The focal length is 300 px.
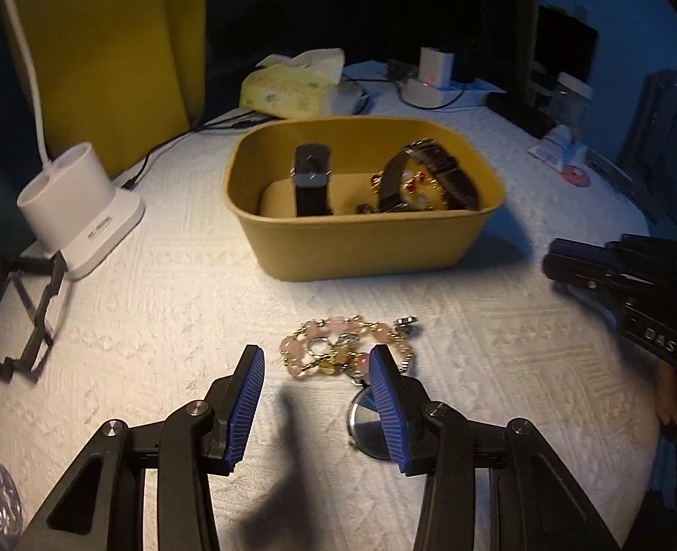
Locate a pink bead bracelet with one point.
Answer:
(335,345)

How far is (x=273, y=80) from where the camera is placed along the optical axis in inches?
10.64

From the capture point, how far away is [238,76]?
34.2 centimetres

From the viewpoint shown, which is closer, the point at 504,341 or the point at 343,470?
the point at 343,470

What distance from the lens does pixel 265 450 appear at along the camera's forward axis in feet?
0.386

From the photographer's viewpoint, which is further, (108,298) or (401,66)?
(401,66)

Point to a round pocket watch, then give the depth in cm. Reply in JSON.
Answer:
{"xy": [366, 427], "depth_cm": 12.2}

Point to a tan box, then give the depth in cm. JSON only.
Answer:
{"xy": [359, 243], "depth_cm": 14.9}

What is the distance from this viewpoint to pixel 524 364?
14.5 cm

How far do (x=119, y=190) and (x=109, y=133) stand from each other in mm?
76

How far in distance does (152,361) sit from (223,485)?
0.080 m

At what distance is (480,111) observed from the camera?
369 millimetres

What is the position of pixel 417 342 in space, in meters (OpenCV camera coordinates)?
(0.043, 0.036, 0.155)

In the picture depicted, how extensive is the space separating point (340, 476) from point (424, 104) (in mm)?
436

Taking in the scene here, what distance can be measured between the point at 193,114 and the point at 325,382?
0.362 metres

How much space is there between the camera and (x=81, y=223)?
0.606 feet

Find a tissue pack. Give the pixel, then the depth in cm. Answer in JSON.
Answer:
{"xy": [294, 87], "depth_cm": 26.3}

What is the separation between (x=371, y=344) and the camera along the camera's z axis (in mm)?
153

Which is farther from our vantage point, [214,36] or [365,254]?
[214,36]

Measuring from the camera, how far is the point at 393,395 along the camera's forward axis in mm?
87

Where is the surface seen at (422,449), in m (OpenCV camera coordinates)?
(0.023, 0.046, 0.067)
